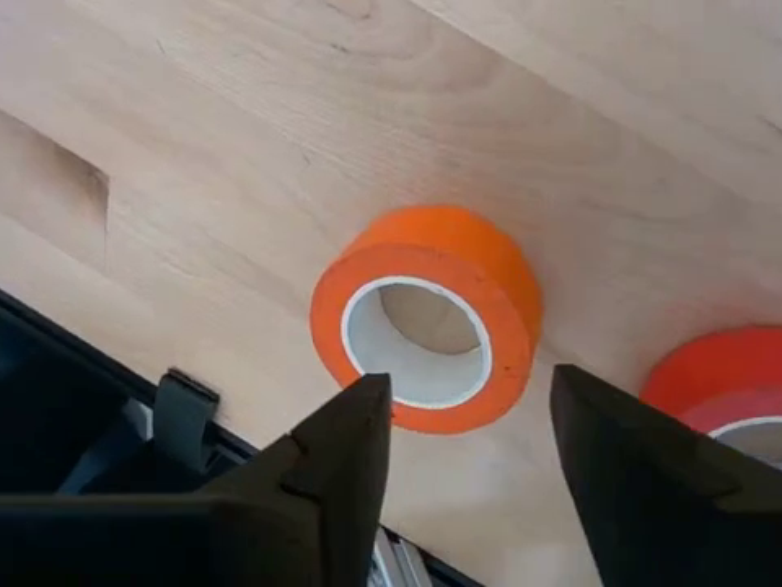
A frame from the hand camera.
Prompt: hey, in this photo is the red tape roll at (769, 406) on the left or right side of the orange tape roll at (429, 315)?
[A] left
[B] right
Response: [B] right

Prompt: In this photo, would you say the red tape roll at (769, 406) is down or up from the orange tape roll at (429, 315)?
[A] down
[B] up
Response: [A] down

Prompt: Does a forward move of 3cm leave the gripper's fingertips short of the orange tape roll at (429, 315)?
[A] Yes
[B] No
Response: [A] Yes

